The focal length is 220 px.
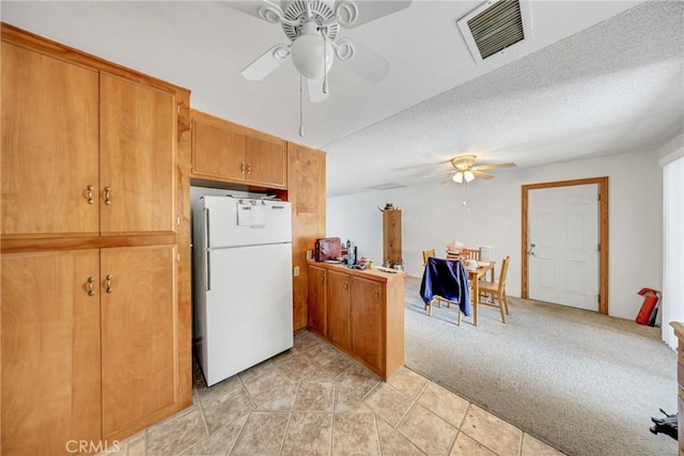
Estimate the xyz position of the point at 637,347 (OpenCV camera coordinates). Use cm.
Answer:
(320, 130, 239)

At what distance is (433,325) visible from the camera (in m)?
2.93

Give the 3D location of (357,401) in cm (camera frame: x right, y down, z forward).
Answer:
(12, 132, 168)

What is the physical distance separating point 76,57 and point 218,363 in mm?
2198

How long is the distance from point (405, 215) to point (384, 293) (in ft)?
13.1

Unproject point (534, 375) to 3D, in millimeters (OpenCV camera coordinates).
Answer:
(1726, 1320, 1973)

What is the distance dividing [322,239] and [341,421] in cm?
162

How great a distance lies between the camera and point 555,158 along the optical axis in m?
3.27

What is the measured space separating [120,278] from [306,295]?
1.71 metres

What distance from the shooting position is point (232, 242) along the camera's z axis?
1892mm

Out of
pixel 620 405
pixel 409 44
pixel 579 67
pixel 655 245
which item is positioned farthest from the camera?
pixel 655 245

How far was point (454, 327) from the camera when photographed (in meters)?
2.87

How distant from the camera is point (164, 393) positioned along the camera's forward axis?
4.98ft

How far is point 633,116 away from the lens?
1986 millimetres

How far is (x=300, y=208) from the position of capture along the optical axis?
2641 mm

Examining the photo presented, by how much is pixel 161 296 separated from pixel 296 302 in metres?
1.36

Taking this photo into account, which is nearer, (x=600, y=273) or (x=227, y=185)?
(x=227, y=185)

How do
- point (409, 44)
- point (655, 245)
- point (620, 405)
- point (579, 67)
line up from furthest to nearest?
point (655, 245)
point (620, 405)
point (579, 67)
point (409, 44)

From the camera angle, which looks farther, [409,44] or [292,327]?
[292,327]

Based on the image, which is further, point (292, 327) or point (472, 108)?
point (292, 327)

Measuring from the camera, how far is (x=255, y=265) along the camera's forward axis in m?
2.03

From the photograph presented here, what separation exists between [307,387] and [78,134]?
7.44 feet

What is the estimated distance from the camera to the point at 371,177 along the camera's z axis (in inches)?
181
